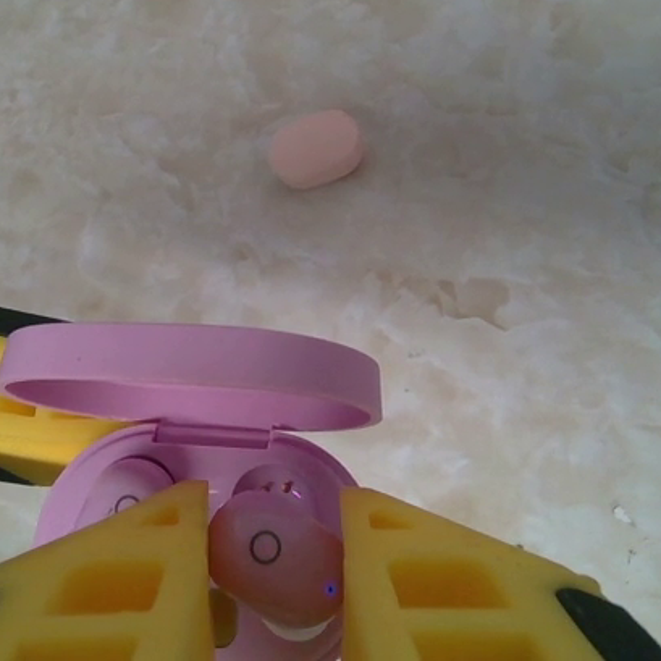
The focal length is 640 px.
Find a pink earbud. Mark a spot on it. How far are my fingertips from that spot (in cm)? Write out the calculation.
Where the fingertips would meet: pixel (279, 520), depth ~ 9.3 cm
Pink earbud: pixel (277, 559), depth ~ 8.4 cm
Ahead = object depth - fingertip depth = 8.4 - 9.3 = -0.9 cm
Right of the fingertips ~ 0.0 cm
Down from the fingertips ~ 0.2 cm
Distance = sqrt(ahead**2 + right**2 + down**2) = sqrt((-0.9)**2 + 0.0**2 + 0.2**2) = 0.9 cm
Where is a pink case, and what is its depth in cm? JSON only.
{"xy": [227, 427], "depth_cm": 12.3}
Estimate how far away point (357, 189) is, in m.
0.401
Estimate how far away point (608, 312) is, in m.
0.333
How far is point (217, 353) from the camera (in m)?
0.090
